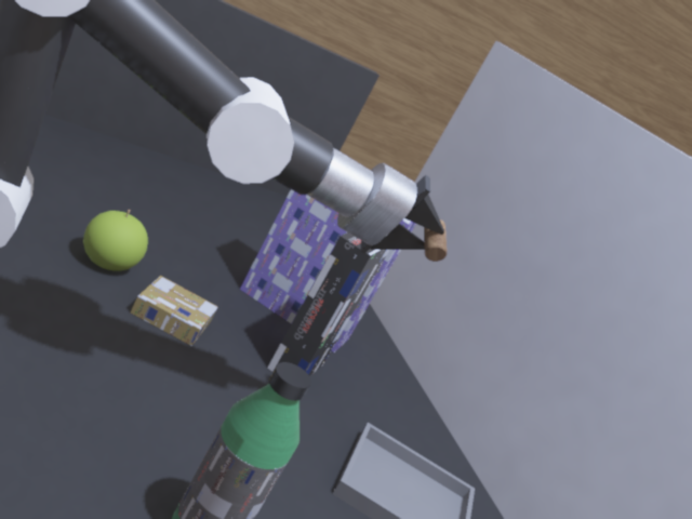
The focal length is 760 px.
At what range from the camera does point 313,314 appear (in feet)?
2.872

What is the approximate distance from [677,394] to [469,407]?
0.388 metres

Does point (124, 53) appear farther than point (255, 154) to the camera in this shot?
No

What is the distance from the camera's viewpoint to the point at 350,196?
2.188 feet

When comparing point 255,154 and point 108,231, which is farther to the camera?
point 108,231

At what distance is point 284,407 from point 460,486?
367mm

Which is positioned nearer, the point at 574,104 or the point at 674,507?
the point at 674,507

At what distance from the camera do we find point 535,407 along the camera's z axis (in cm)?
116.5

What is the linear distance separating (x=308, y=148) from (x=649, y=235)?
0.630 meters

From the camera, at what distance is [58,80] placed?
1231 mm

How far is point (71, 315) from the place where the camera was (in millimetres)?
814

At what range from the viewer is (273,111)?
607 millimetres

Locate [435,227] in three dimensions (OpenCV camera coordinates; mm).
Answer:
(84, -30, 710)

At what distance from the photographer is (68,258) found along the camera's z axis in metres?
0.907

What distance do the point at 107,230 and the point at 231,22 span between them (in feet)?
1.761

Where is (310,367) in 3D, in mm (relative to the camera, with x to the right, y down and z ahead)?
(-42, 130, 913)

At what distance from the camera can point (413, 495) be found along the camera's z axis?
0.827 m
